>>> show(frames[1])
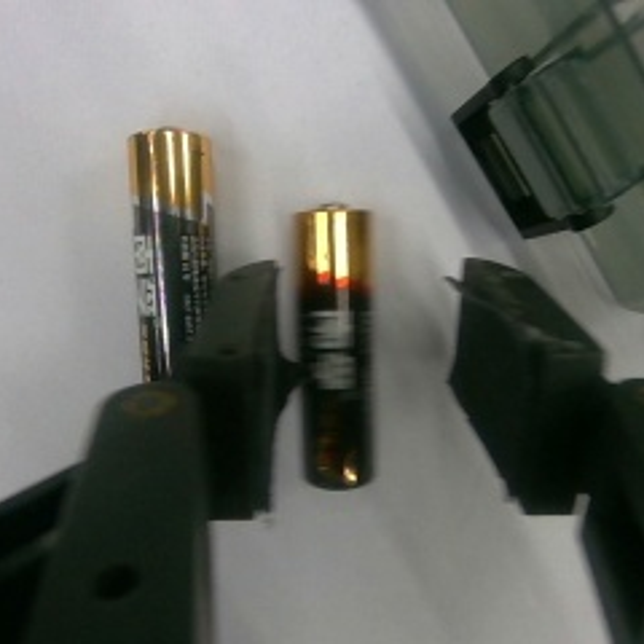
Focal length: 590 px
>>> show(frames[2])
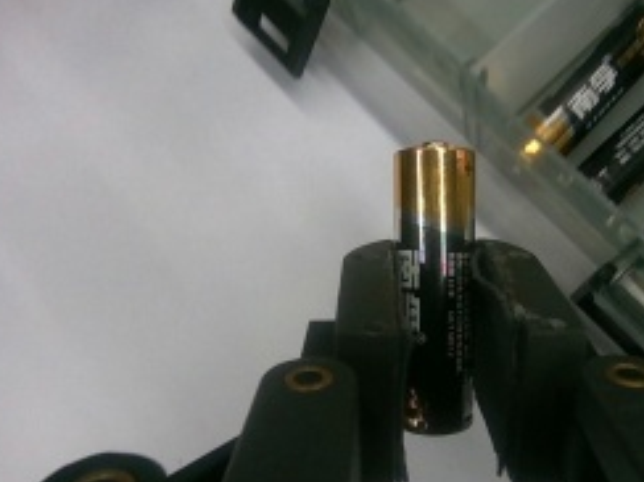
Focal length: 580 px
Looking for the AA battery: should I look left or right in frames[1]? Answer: left
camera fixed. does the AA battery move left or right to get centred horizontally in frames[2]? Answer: left
